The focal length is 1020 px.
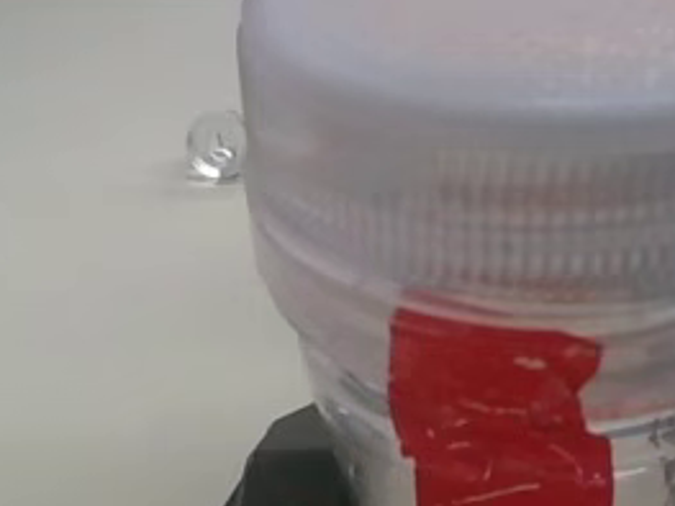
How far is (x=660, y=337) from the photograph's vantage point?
54 millimetres

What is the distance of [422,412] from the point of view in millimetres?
57

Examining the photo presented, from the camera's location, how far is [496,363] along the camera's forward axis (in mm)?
55

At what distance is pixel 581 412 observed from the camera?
5.5 centimetres

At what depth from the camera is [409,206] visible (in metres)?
0.053

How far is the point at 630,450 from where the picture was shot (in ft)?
0.188

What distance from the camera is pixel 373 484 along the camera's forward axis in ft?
0.210

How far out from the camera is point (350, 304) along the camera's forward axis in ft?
0.188

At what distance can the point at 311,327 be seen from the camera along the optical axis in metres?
0.060
